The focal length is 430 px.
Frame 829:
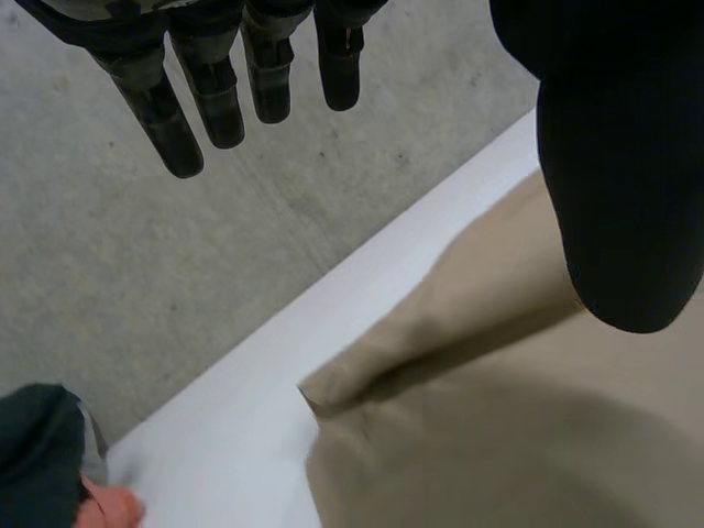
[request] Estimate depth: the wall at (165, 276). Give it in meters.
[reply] 0.592
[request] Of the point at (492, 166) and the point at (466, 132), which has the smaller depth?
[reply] point at (492, 166)
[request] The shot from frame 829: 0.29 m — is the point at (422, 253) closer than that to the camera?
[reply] no
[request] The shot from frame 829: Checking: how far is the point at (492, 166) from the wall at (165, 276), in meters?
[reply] 0.491
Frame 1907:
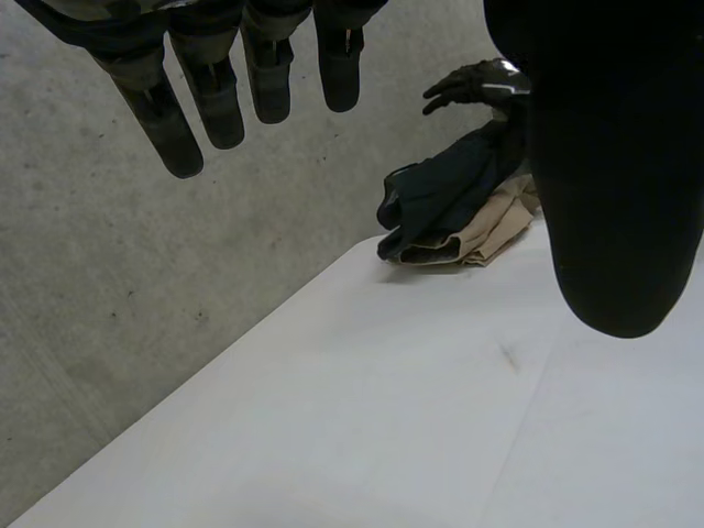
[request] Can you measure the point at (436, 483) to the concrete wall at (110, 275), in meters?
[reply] 0.543
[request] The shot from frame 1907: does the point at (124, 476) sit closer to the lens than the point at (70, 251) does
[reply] yes
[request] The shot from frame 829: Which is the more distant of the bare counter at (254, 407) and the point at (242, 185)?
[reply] point at (242, 185)
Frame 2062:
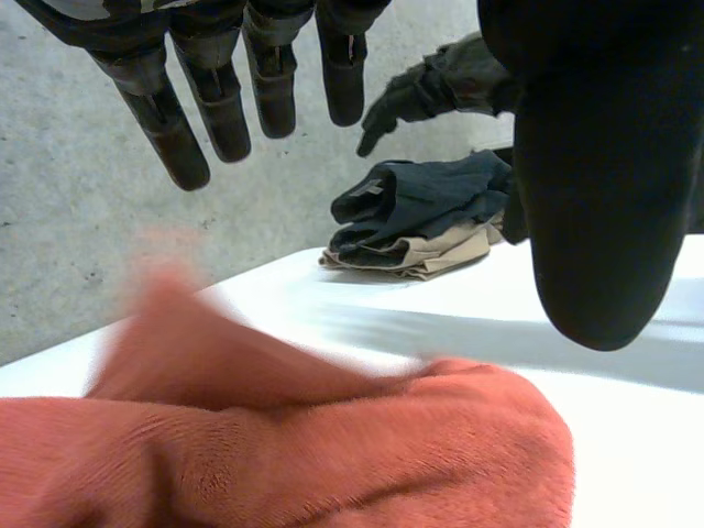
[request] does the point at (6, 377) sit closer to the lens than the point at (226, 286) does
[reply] yes
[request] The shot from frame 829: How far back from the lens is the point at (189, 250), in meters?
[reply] 0.602
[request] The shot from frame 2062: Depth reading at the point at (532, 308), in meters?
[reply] 0.403
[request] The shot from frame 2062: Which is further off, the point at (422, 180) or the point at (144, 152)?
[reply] point at (144, 152)
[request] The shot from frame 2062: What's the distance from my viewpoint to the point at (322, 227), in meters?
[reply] 1.001
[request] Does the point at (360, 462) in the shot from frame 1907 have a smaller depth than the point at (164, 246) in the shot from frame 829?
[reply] yes
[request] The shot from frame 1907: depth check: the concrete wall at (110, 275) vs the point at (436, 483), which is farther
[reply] concrete wall at (110, 275)
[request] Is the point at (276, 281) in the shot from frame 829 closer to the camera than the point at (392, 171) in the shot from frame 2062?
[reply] no
